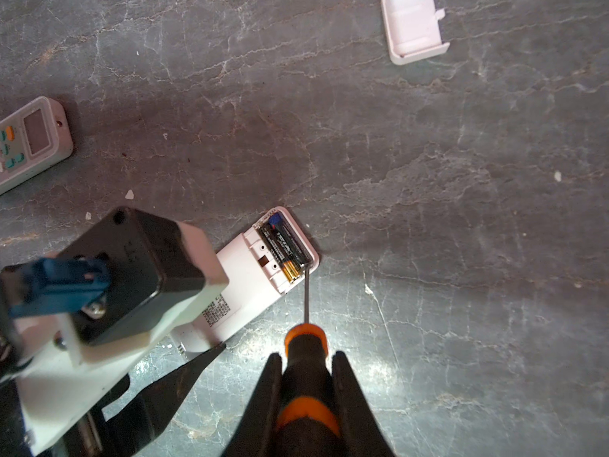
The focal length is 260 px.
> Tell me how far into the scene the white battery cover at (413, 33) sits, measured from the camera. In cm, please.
~18.1 cm
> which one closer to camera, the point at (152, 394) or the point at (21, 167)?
the point at (152, 394)
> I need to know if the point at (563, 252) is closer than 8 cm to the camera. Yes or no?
no
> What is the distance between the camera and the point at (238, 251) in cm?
~19.0 cm
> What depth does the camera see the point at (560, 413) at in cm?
~16.5 cm
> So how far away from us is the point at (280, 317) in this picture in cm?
~20.1 cm
